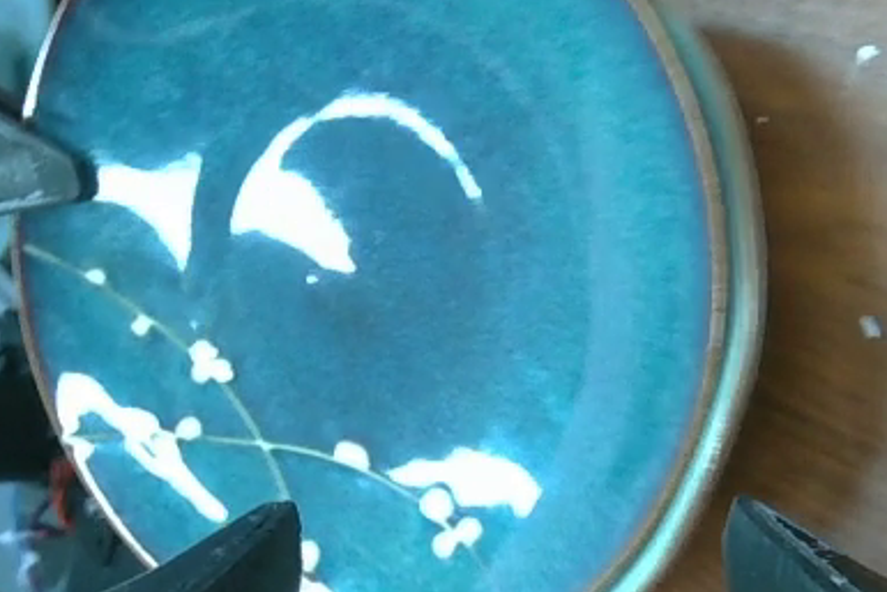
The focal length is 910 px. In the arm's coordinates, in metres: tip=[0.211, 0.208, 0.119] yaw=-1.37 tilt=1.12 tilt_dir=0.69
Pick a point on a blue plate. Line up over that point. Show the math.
Blue plate: pixel (374, 240)
Spot straight below the gripper: (713, 496)
Gap right in the picture ≈ -0.096 m
Gap up in the picture ≈ 0.068 m
Picture right, in the arm's axes = (cos(yaw), sin(yaw)) = (cos(-1.37), sin(-1.37)) = (0.199, -0.980)
Picture up, in the arm's axes = (-sin(yaw), cos(yaw)) = (0.980, 0.199)
Move = gap right × picture right + gap up × picture up = -0.096 × (0.199, -0.980) + 0.068 × (0.980, 0.199) = (0.048, 0.108) m
Target = tip + move = (0.211, 0.208) + (0.048, 0.108) = (0.259, 0.316) m
Length of the move = √(0.048² + 0.108²) = 0.118 m
Lined up before moving (within 0.02 m)? 0.118 ≥ 0.02, so no
